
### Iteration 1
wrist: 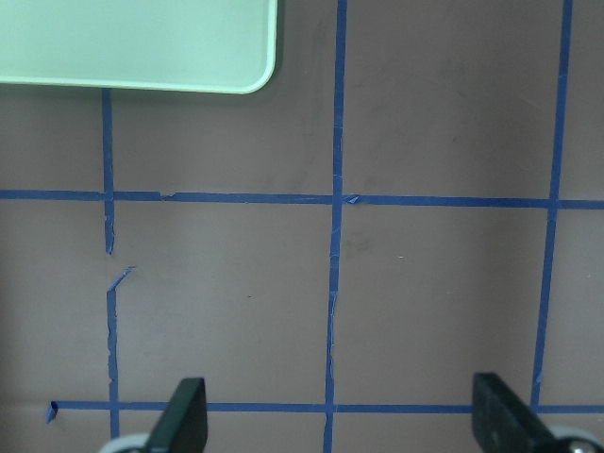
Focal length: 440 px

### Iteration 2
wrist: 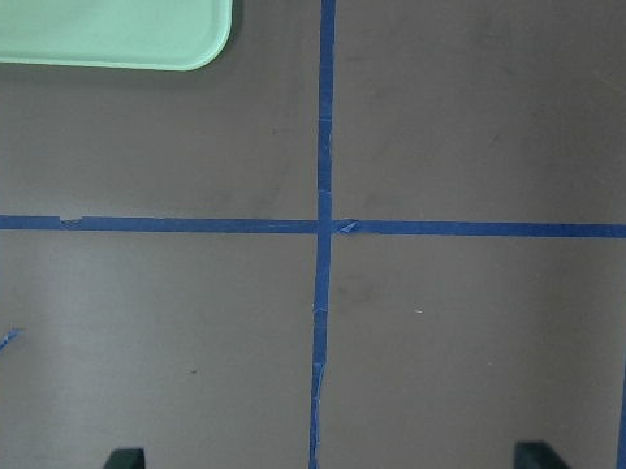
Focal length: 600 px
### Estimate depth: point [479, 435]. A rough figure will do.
~46 cm

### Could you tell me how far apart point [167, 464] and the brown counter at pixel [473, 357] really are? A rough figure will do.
~24 cm

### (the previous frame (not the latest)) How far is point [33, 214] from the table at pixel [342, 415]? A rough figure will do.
~40 cm

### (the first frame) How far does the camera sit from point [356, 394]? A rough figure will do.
~49 cm

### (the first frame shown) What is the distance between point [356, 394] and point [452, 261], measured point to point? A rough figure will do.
~18 cm

